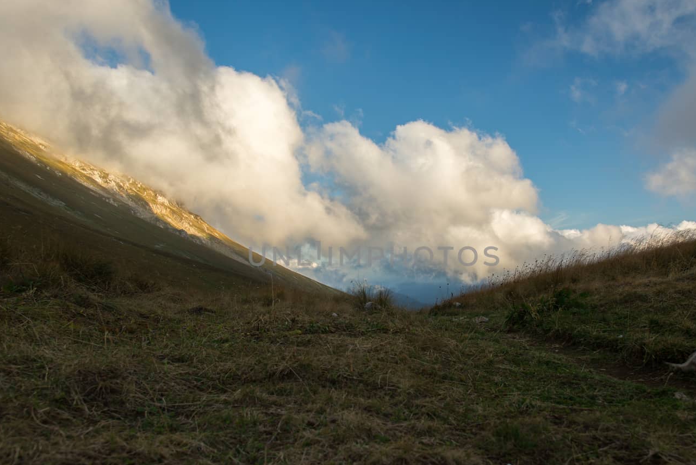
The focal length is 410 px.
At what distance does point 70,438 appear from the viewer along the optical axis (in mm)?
2638

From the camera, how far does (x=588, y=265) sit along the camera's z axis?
9.75 meters

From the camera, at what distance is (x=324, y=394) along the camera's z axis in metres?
3.65

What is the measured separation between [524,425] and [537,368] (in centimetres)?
190

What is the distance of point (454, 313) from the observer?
1030 cm

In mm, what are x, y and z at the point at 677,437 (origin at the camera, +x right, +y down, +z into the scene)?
(2380, 1480, 2711)

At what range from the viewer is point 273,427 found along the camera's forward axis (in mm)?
3064

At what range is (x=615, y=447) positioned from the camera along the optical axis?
8.85 ft

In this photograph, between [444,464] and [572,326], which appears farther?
[572,326]

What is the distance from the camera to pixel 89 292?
255 inches

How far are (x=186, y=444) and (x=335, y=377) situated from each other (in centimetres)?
166

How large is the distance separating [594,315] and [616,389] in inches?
107

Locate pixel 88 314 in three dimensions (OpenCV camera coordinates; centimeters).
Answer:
(-335, 108, 544)

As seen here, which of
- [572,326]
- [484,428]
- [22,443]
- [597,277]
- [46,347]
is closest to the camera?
[22,443]

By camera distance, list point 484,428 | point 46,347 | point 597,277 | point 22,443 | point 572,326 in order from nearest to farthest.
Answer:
point 22,443 < point 484,428 < point 46,347 < point 572,326 < point 597,277

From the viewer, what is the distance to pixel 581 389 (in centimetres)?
392

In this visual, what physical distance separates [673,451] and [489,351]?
2.86 meters

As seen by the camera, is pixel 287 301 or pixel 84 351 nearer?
pixel 84 351

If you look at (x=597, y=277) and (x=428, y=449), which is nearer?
(x=428, y=449)

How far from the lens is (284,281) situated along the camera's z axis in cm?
1345

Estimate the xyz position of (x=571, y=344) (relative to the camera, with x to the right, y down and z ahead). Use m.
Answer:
(3.29, 1.66, 5.70)

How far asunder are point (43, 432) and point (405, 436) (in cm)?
237

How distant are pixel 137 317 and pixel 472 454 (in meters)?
4.95
